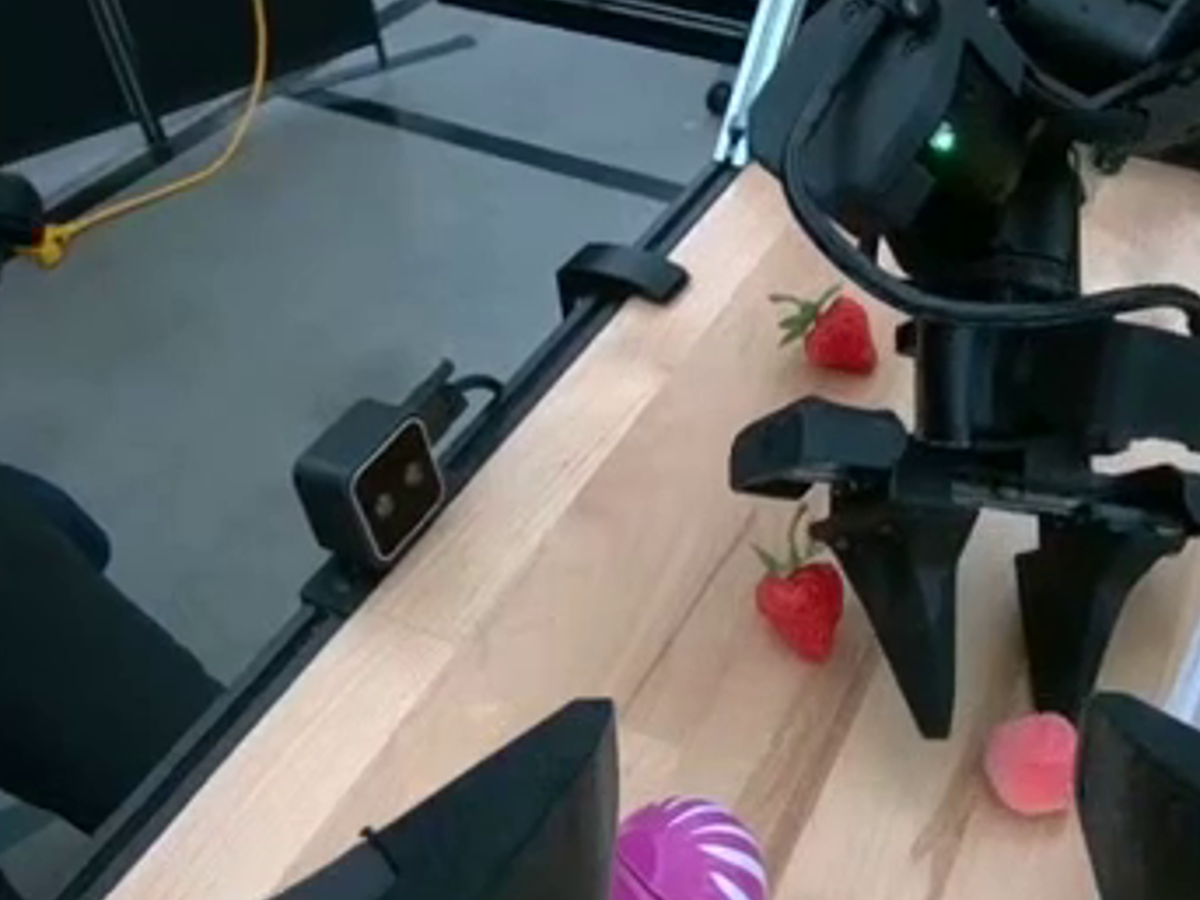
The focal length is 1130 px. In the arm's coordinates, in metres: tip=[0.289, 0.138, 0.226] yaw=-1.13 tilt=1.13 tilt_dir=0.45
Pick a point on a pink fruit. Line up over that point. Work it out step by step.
Pink fruit: at (1037, 740)
Spot straight below the gripper: below the image
Offset right in the image ≈ 0.084 m
Offset up in the image ≈ 0.147 m
Image right, in the arm's axes = (cos(yaw), sin(yaw)) = (cos(-1.13), sin(-1.13)) = (0.427, -0.904)
Image up, in the arm's axes = (-sin(yaw), cos(yaw)) = (0.904, 0.427)
Move = offset right × image right + offset up × image up = 0.084 × (0.427, -0.904) + 0.147 × (0.904, 0.427) = (0.169, -0.013) m
Target = tip + move = (0.289, 0.138) + (0.169, -0.013) = (0.458, 0.125) m
Distance to move = √(0.169² + (-0.013)²) = 0.169 m
Lined up before the move (within 0.02 m)? 0.169 ≥ 0.02, so no
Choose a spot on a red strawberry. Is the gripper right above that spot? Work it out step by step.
Red strawberry: at (827, 320)
Spot straight below the gripper: below the image
Offset right in the image ≈ 0.025 m
Offset up in the image ≈ 0.356 m
Image right, in the arm's axes = (cos(yaw), sin(yaw)) = (cos(-1.13), sin(-1.13)) = (0.427, -0.904)
Image up, in the arm's axes = (-sin(yaw), cos(yaw)) = (0.904, 0.427)
Move = offset right × image right + offset up × image up = 0.025 × (0.427, -0.904) + 0.356 × (0.904, 0.427) = (0.332, 0.129) m
Target = tip + move = (0.289, 0.138) + (0.332, 0.129) = (0.621, 0.267) m
Distance to move = √(0.332² + 0.129²) = 0.356 m
Lined up (within 0.02 m)? 0.356 ≥ 0.02, so no
